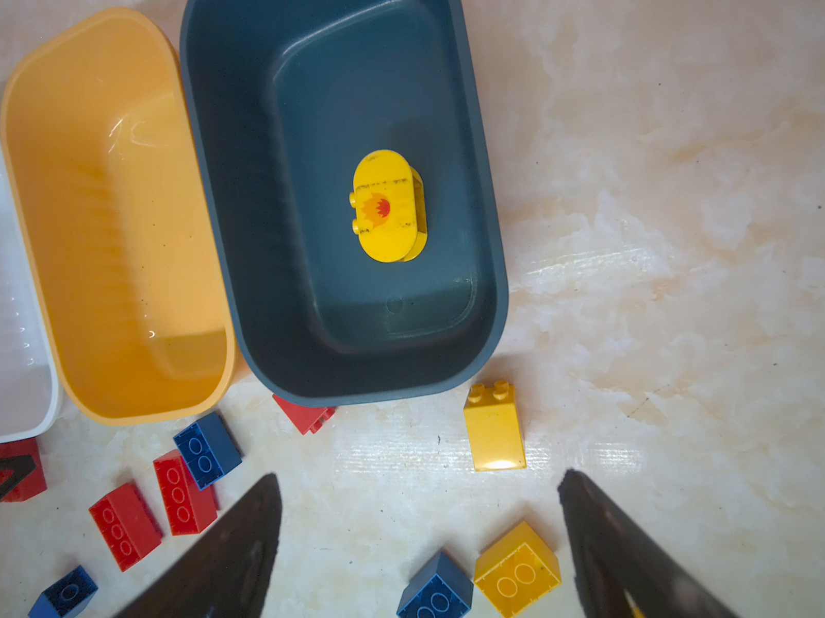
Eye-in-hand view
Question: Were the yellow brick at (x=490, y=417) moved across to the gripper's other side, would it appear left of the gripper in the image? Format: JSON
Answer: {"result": "yes"}

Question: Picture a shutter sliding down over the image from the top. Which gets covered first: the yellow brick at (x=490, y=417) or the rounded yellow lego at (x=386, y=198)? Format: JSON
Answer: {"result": "the rounded yellow lego"}

